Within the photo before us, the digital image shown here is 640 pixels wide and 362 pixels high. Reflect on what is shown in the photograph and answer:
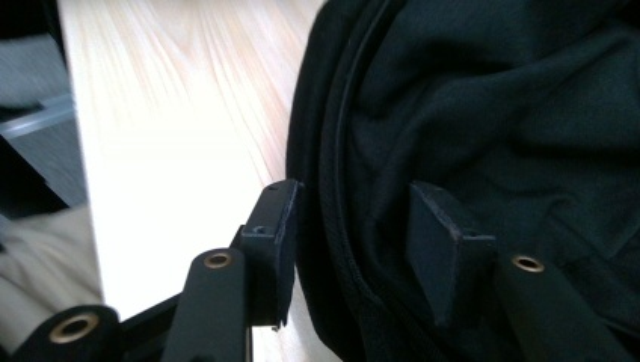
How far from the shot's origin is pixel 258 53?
0.648 feet

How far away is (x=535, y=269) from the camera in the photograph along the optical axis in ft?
0.209

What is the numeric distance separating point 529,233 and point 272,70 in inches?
5.97

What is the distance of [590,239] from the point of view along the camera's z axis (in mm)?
108

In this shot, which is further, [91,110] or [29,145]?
[29,145]

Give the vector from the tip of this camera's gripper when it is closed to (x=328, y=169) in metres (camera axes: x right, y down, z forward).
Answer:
(-0.006, -0.010, -0.015)

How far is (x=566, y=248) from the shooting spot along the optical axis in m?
0.108

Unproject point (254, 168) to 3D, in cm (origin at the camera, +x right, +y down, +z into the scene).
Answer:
(-3.2, -0.6, 16.3)

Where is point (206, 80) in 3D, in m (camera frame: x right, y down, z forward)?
(-0.066, -0.058, 0.190)

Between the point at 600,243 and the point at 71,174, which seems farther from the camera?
the point at 71,174

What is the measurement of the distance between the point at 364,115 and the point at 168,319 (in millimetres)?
85

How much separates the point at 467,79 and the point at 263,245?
8.2cm

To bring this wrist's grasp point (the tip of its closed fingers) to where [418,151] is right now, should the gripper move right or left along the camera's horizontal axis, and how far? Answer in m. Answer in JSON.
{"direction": "right", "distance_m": 0.023}

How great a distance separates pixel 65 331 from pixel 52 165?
1.251 m

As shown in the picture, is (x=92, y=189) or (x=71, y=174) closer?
(x=92, y=189)

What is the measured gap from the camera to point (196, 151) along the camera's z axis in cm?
16.8

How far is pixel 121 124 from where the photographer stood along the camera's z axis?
0.178 meters

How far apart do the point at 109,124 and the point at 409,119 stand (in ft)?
0.530

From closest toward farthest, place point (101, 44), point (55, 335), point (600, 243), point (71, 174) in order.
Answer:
point (55, 335) → point (600, 243) → point (101, 44) → point (71, 174)

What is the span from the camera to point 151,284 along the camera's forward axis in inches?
5.50

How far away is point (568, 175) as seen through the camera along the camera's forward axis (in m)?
0.120

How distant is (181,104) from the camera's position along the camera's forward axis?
18.2cm

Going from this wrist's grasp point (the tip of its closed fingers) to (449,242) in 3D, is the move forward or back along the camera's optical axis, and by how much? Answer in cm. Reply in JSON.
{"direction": "back", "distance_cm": 4.1}

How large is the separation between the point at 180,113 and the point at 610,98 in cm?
18.8

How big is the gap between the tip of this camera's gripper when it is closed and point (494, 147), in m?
0.058

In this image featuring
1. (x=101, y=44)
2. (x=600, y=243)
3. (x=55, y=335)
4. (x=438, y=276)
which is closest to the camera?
(x=55, y=335)

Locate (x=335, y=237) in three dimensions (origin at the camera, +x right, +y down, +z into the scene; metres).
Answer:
(0.005, 0.016, 0.093)
